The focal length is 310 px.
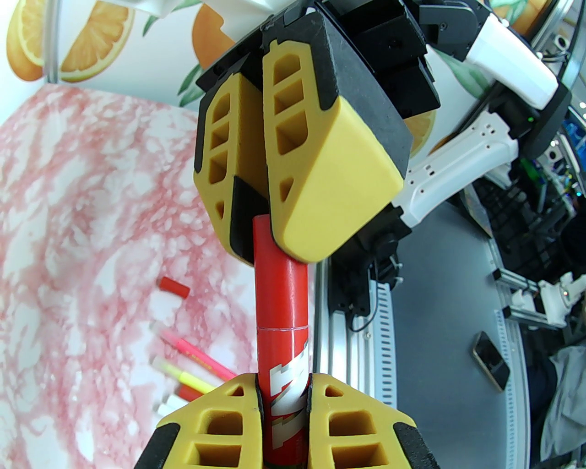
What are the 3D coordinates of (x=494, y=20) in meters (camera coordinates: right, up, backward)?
(0.163, 0.167, -0.144)

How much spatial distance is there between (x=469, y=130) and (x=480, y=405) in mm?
484

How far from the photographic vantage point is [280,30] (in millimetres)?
85

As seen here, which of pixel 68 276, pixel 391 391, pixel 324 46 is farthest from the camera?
pixel 391 391

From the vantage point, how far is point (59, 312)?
0.956 feet

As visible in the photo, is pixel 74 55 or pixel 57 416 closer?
pixel 57 416

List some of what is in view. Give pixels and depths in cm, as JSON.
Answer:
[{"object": "red cap", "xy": [278, 283], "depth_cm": 8.1}, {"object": "red pen", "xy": [285, 362], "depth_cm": 7.7}, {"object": "loose cap", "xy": [174, 286], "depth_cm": 36.6}]

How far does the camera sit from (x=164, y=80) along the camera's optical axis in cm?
57.4

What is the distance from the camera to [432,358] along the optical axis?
44.9cm

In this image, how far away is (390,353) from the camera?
1.404 feet

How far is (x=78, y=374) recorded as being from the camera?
26.3 cm

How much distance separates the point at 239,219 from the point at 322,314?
1.203 feet

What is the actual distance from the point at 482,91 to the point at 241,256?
71.0 cm

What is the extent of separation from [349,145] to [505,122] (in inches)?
14.17

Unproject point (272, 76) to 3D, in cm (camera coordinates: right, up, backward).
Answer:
(-0.4, 4.7, -8.3)

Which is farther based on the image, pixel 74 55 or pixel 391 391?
pixel 74 55

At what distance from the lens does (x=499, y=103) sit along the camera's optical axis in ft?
0.954

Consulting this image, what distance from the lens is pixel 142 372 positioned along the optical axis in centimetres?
29.9
